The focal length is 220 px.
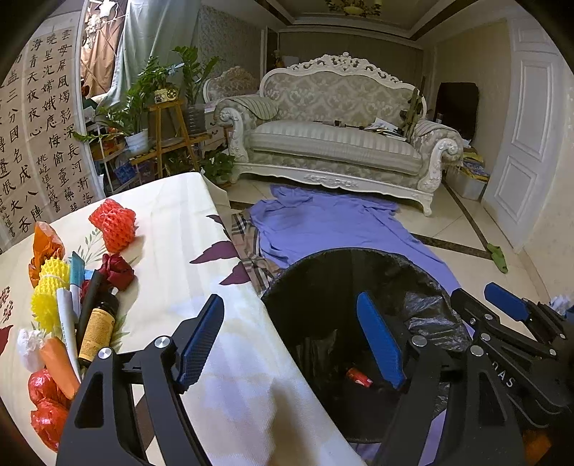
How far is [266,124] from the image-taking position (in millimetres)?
1485

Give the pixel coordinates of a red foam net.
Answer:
(114, 225)

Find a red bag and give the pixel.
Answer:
[47, 405]

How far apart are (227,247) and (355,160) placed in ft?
4.535

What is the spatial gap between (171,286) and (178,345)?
12.3 cm

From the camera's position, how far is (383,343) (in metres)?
0.078

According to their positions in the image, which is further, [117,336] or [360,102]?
[360,102]

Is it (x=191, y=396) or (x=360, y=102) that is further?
(x=360, y=102)

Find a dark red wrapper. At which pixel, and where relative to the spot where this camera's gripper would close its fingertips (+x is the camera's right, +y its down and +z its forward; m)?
(117, 270), offset (-0.158, -0.008, 0.024)

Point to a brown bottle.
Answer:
[98,326]

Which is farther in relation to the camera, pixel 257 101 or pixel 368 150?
pixel 257 101

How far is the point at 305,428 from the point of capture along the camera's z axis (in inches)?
3.77

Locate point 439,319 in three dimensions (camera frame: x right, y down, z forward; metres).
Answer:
(0.209, 0.110, 0.242)

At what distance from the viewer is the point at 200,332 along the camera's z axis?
8.0cm

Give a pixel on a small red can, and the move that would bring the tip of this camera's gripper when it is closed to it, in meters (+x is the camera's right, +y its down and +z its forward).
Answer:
(358, 377), offset (0.115, 0.192, 0.172)

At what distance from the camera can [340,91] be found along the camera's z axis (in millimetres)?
1637

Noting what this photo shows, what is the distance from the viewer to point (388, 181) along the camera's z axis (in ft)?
4.658

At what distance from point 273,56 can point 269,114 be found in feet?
12.458

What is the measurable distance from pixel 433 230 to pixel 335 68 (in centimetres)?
174.1

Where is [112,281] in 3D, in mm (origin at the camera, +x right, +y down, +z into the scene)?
(-158, 36, 147)

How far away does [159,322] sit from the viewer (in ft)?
0.480

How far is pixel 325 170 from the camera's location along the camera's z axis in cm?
150.6

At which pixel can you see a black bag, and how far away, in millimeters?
(323, 272), 317 millimeters
